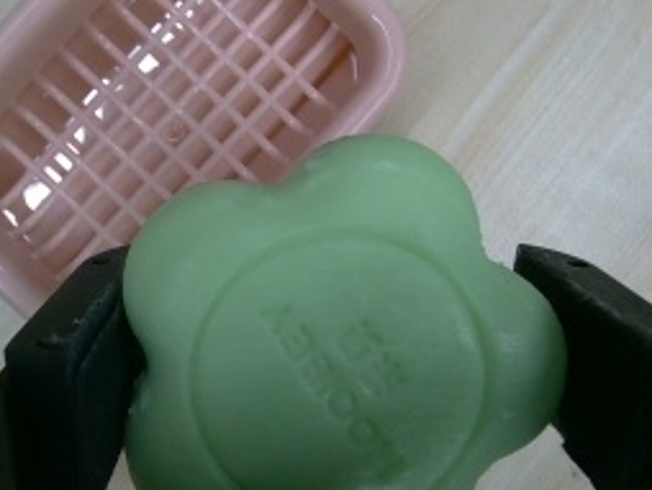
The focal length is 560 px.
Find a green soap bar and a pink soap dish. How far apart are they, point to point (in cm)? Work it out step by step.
Green soap bar: pixel (355, 352), depth ≈ 7.0 cm
Pink soap dish: pixel (193, 55), depth ≈ 16.1 cm
Difference across the image ≈ 7.7 cm
Depth difference = 16.1 − 7.0 = 9.1 cm
Distance = √(difference across the image² + depth difference²) = √(7.7² + 9.1²) = 11.9 cm
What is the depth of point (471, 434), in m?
0.07
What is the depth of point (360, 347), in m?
0.07
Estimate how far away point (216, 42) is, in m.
0.16
